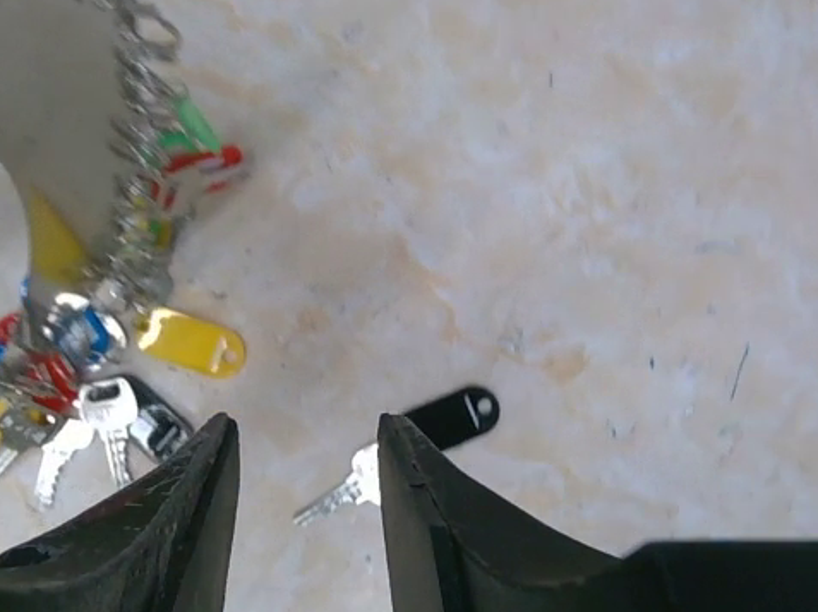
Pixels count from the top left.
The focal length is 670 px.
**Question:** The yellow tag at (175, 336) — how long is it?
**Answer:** approx. 4.9 cm

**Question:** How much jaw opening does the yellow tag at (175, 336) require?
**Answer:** approx. 2.1 cm

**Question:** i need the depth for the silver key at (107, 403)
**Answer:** approx. 28.7 cm

